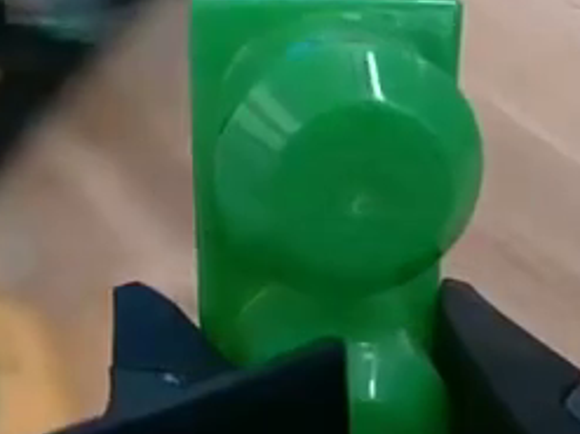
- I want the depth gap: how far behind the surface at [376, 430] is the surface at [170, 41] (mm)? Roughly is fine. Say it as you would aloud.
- five hundred seven millimetres
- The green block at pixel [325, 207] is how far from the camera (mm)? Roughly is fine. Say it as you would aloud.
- eighty-three millimetres
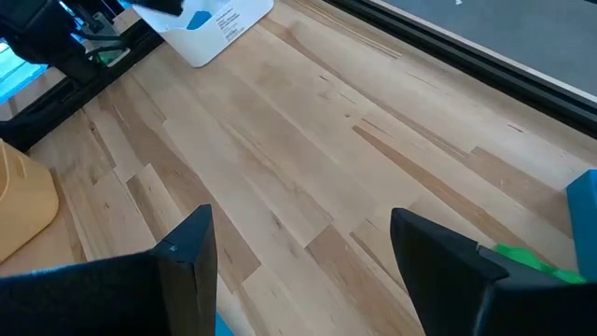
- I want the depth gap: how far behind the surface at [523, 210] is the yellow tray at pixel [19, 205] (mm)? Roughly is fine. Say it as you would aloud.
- one hundred six millimetres
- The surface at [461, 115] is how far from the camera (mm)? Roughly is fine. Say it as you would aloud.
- three hundred thirty-two millimetres
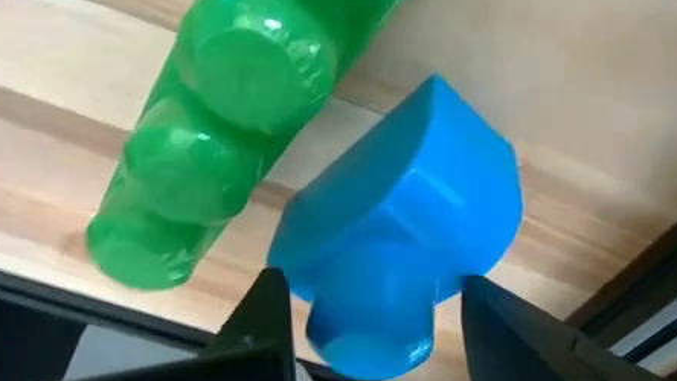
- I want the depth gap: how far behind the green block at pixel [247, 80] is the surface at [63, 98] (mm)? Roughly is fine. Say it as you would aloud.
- sixty millimetres
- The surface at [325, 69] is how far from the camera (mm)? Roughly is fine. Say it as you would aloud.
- eighty-four millimetres
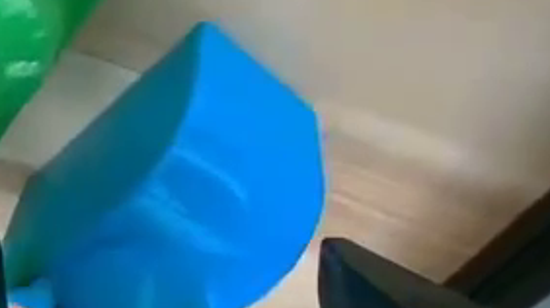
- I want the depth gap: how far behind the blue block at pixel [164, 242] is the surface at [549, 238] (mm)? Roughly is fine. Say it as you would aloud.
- forty-nine millimetres
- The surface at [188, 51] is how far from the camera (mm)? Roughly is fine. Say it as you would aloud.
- one hundred eight millimetres
